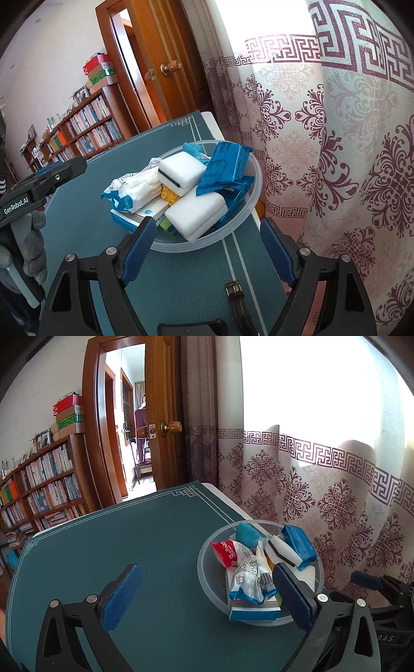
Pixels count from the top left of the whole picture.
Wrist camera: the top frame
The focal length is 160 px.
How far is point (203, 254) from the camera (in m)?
0.181
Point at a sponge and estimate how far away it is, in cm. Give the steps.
Location: (182, 173)
Edge pixels: (162, 159), (197, 183)
Apparent size = √((197 − 162)² + (183 − 159)²) = 42 px
Actual size ≈ 5.2 cm
Depth = focal length × actual size ÷ apparent size = 160 × 5.2 ÷ 42 = 19.8 cm
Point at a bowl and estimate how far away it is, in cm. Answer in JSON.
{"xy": [254, 186], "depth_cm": 19.7}
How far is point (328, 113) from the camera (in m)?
0.087
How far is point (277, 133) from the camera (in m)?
0.275
